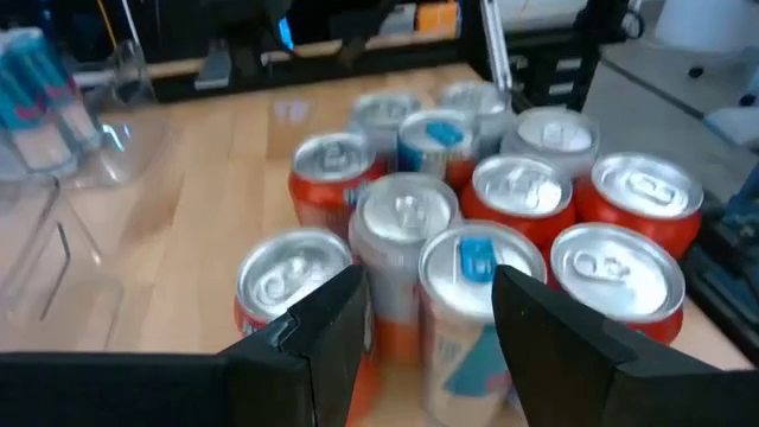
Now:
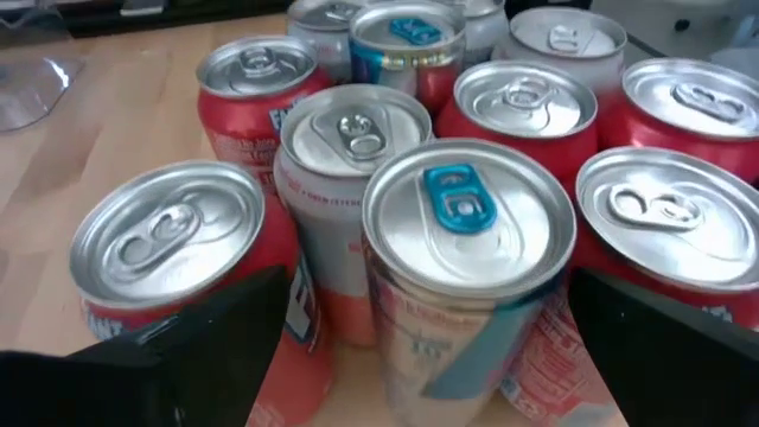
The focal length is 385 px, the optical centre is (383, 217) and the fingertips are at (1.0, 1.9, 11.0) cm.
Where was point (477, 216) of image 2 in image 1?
[487, 271]
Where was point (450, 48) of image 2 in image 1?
[469, 145]
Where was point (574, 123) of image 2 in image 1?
[555, 205]
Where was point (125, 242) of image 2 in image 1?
[267, 280]
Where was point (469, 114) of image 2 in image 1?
[483, 195]
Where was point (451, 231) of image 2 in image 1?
[470, 279]
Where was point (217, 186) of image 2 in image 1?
[319, 246]
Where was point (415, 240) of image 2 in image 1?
[450, 284]
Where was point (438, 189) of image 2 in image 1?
[466, 254]
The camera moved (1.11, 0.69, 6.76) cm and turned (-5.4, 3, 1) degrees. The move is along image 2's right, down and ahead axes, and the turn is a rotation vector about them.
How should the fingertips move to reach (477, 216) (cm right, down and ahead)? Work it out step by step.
Same point in image 1: (487, 271)
Lens distortion: small, but the shift is too small to rely on once the turn is undone
Estimated depth ≈ 9.4 cm
Right of the camera = (x - centre x) · depth / focal length = (477 - 383) · 9.4 / 385 = 2.3 cm
Down from the camera = (y - centre y) · depth / focal length = (216 - 217) · 9.4 / 385 = 0.0 cm
Offset = (right, down, depth) - fingertips = (2.3, 0.0, 9.4) - (1.0, 1.9, 11.0) = (1.3, -1.9, -1.6) cm
Between the fingers? no
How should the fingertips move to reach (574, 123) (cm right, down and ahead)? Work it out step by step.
Same point in image 1: (555, 205)
Lens distortion: small
With the camera's turn undone = (555, 205) rotated by (5.4, -3, -1) degrees = (532, 166)
Parallax in y = 166 - 123 = 43 px
Pixels from centre = 166 - 217 = -51 px
Depth = (focal length · move down - pixels from centre · move ahead) / parallax = (385 · 0.69 - (-51) · 6.76) / 43 = (265.65 - (-344.76)) / 43 = 610.41 / 43 = 14.2 cm
Right of the camera = (x - centre x) · depth / focal length = (574 - 383) · 14.2 / 385 = 7.0 cm
Down from the camera = (y - centre y) · depth / focal length = (123 - 217) · 14.2 / 385 = -3.5 cm
Offset = (right, down, depth) - fingertips = (7.0, -3.5, 14.2) - (1.0, 1.9, 11.0) = (6.0, -5.4, 3.2) cm
Between the fingers? no
